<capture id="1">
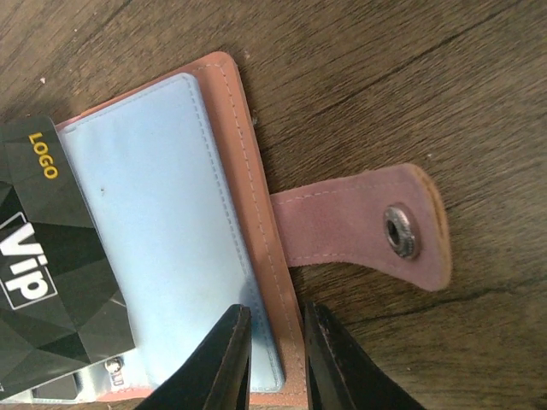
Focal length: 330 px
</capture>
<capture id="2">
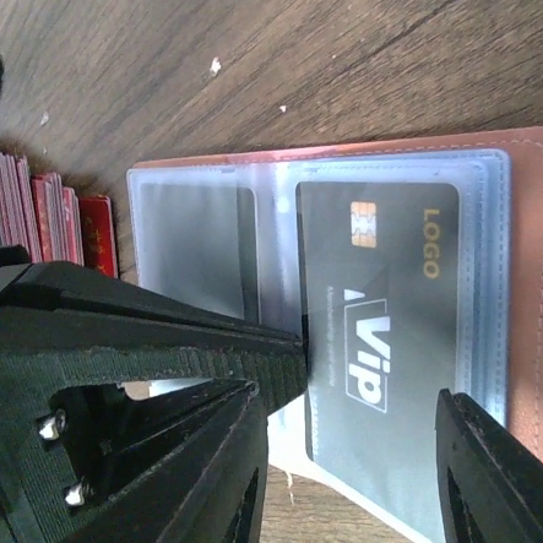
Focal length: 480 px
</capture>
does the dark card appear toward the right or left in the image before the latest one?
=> left
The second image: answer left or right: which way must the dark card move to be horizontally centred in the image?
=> left
